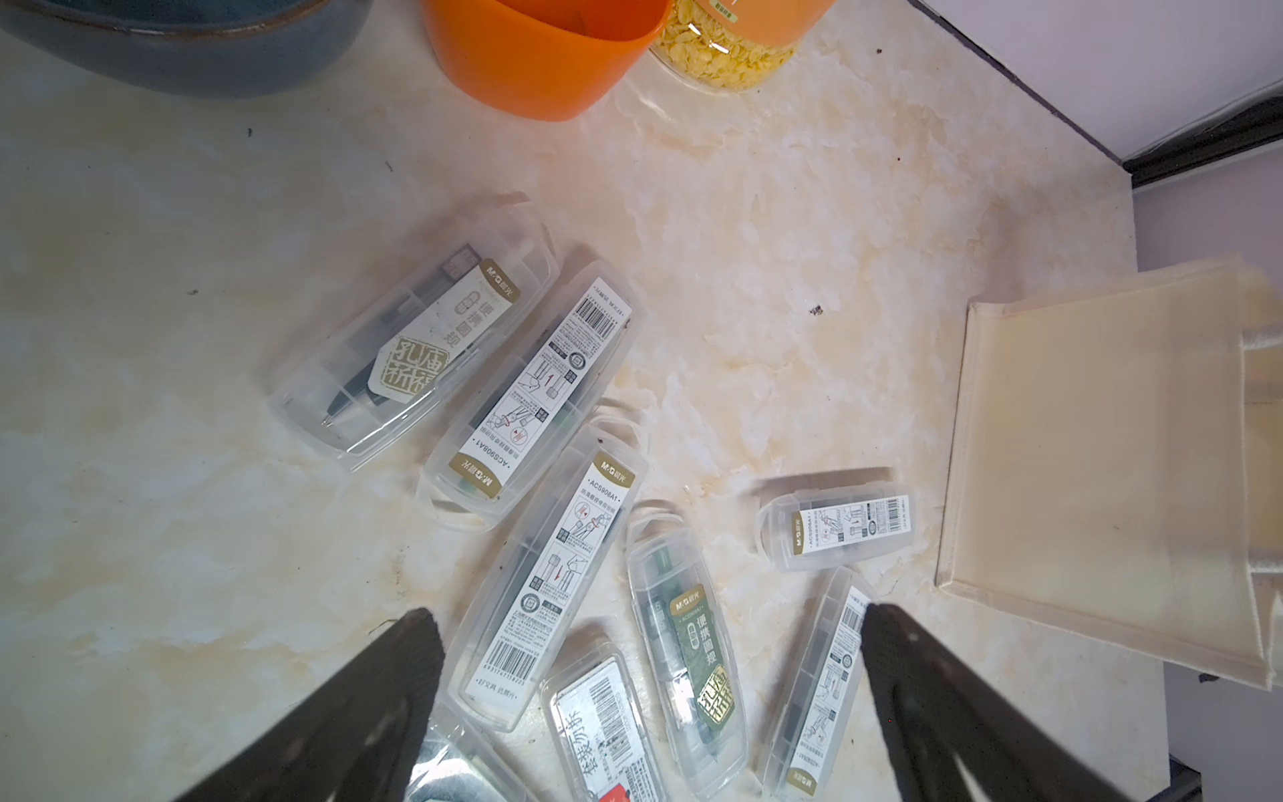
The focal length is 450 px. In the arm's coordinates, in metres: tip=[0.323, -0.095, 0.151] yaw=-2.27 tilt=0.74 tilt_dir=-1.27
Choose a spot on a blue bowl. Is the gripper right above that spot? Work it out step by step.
Blue bowl: pixel (211, 48)
Spot straight below the gripper: (527, 538)
Gap right in the image: about -0.108 m
Gap up in the image: about 0.150 m
Image right, in the arm's axes = (cos(yaw), sin(yaw)) = (cos(-2.27), sin(-2.27)) = (-0.644, -0.765)
Image up, in the arm's axes = (-sin(yaw), cos(yaw)) = (0.765, -0.644)
Move = gap right * image right + gap up * image up = -0.108 * (-0.644, -0.765) + 0.150 * (0.765, -0.644) = (0.184, -0.014) m
Goal = tip + move = (0.323, -0.095) + (0.184, -0.014) = (0.507, -0.109) m
Length of the move = sqrt(0.184^2 + (-0.014)^2) = 0.185 m
Lined up (within 0.02 m)? 0.185 >= 0.02, so no
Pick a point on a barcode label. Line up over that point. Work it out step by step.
Barcode label: pixel (590, 313)
Spot straight below the gripper: (527, 538)
Gap right in the image: about 0.027 m
Gap up in the image: about 0.101 m
Image right, in the arm's axes = (cos(yaw), sin(yaw)) = (cos(-2.27), sin(-2.27)) = (-0.644, -0.765)
Image up, in the arm's axes = (-sin(yaw), cos(yaw)) = (0.765, -0.644)
Move = gap right * image right + gap up * image up = 0.027 * (-0.644, -0.765) + 0.101 * (0.765, -0.644) = (0.060, -0.086) m
Goal = tip + move = (0.323, -0.095) + (0.060, -0.086) = (0.383, -0.181) m
Length of the move = sqrt(0.060^2 + (-0.086)^2) = 0.105 m
Already lined up (within 0.02 m)? 0.105 >= 0.02, so no
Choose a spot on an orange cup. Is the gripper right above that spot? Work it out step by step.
Orange cup: pixel (536, 57)
Spot straight below the gripper: (527, 538)
Gap right in the image: about -0.012 m (as if seen from straight overhead; perspective puts the point's pixel right of the landing spot)
Gap up in the image: about 0.183 m
Image right, in the arm's axes = (cos(yaw), sin(yaw)) = (cos(-2.27), sin(-2.27)) = (-0.644, -0.765)
Image up, in the arm's axes = (-sin(yaw), cos(yaw)) = (0.765, -0.644)
Move = gap right * image right + gap up * image up = -0.012 * (-0.644, -0.765) + 0.183 * (0.765, -0.644) = (0.148, -0.109) m
Goal = tip + move = (0.323, -0.095) + (0.148, -0.109) = (0.471, -0.204) m
Length of the move = sqrt(0.148^2 + (-0.109)^2) = 0.184 m
Lined up (within 0.02 m)? 0.184 >= 0.02, so no
